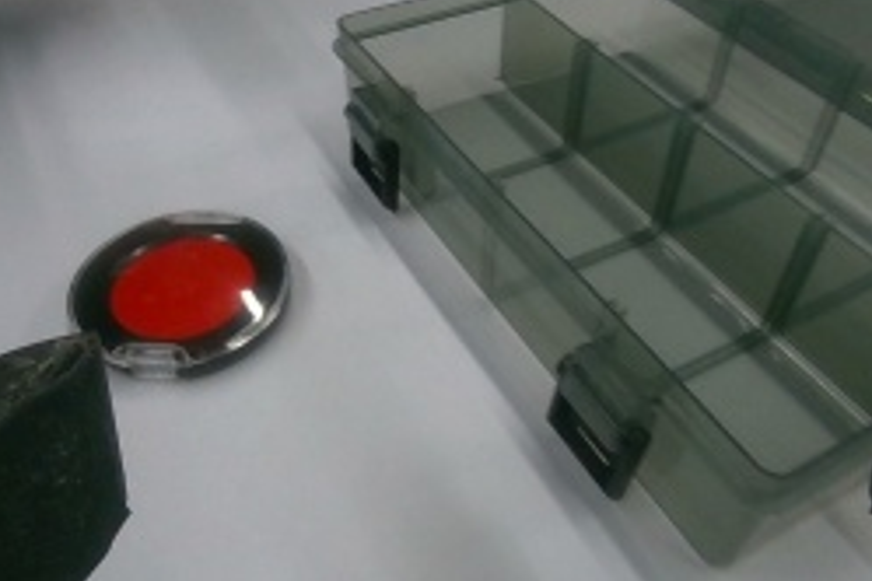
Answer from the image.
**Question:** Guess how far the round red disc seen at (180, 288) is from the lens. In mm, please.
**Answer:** 215 mm.

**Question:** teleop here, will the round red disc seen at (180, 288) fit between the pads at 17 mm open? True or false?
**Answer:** False.

